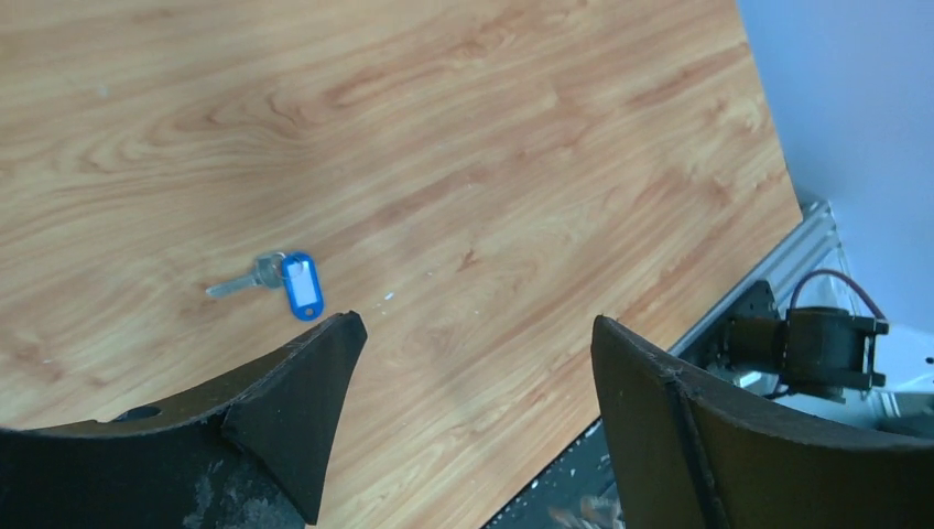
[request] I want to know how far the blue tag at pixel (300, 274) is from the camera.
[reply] 33.1 centimetres
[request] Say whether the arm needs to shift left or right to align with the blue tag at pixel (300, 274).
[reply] left
